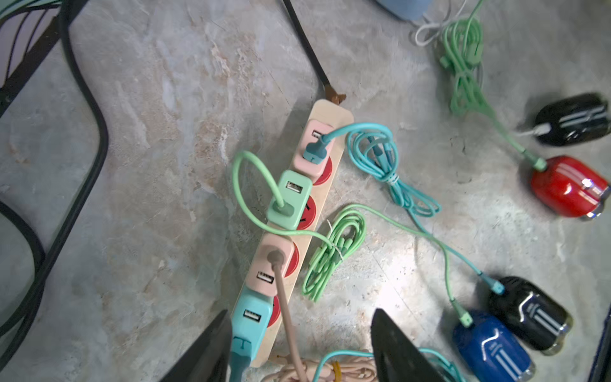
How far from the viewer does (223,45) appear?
0.800 feet

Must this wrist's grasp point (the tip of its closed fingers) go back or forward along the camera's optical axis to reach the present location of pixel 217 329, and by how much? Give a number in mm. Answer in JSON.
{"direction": "back", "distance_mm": 17}

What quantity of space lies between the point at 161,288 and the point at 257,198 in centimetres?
12.8

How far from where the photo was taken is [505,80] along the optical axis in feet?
0.900

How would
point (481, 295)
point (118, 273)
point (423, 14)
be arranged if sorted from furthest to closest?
point (423, 14) → point (481, 295) → point (118, 273)

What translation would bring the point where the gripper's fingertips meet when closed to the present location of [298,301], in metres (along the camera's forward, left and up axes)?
(0.131, 0.004, -0.056)

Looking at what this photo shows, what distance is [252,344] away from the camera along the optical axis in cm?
15.2

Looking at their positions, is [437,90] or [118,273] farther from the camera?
[437,90]

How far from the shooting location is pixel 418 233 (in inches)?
9.44

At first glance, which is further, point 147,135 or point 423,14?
point 423,14

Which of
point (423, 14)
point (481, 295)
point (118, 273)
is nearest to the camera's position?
point (118, 273)

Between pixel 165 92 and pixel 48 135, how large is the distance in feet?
0.409

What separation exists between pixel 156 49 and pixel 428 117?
32.2cm

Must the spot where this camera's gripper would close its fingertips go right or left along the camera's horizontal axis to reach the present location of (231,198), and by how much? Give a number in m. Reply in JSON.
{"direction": "left", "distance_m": 0.075}

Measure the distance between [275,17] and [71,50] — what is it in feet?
0.733

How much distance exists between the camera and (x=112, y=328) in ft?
0.687

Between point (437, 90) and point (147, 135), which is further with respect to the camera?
point (437, 90)

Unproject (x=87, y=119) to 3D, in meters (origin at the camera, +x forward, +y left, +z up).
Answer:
(0.225, 0.225, 0.074)

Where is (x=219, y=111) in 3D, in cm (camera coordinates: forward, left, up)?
(23.7, 9.1, 8.6)

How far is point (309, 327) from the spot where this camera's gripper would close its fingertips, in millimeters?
154

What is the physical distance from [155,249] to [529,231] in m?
0.427

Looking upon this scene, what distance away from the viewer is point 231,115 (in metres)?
0.237

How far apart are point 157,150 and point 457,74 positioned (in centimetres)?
35.2

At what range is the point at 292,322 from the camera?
22.4 centimetres

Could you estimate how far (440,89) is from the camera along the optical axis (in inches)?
10.42

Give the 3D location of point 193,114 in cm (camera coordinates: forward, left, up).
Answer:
(23.4, 11.8, 8.2)

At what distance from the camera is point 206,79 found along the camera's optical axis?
239mm
